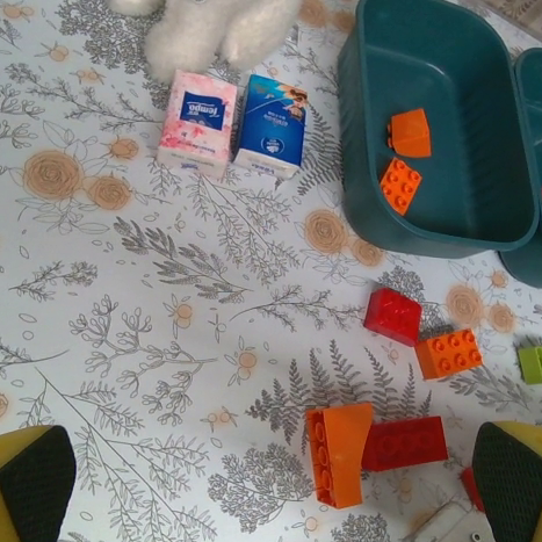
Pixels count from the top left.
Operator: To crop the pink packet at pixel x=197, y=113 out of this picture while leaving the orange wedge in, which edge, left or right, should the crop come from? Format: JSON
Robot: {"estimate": "left"}
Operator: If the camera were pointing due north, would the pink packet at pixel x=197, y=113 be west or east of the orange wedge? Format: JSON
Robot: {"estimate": "west"}
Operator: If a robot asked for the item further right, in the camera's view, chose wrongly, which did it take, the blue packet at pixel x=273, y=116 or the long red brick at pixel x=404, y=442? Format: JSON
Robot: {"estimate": "the blue packet"}
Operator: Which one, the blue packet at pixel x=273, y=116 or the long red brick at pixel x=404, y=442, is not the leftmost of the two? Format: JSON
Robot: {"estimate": "the long red brick"}
